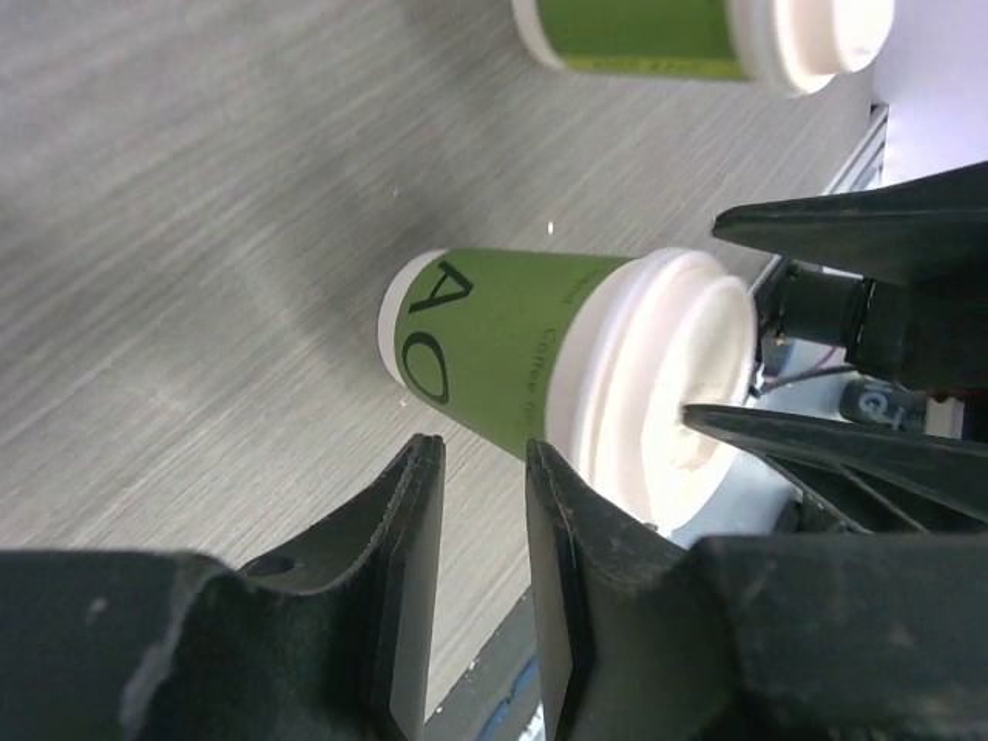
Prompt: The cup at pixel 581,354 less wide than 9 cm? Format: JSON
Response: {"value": true}

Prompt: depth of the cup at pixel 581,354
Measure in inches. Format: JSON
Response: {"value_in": 6.2}

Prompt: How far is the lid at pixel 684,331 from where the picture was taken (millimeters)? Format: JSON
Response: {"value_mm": 158}

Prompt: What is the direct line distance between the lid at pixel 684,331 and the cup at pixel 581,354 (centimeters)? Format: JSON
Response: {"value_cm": 2.8}

